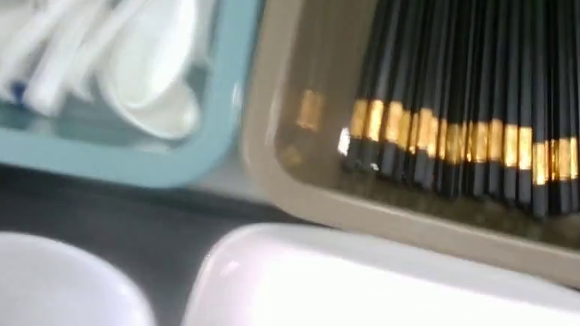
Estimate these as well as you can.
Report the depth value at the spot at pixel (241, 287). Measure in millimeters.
356
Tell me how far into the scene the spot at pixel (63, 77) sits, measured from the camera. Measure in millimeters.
361
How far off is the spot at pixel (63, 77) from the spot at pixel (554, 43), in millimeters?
252
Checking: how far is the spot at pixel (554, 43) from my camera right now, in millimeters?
348
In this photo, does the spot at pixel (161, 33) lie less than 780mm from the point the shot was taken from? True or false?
True
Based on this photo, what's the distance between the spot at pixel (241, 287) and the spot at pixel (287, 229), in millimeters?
40
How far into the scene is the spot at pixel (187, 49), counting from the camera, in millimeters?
354
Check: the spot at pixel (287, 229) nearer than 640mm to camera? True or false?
True
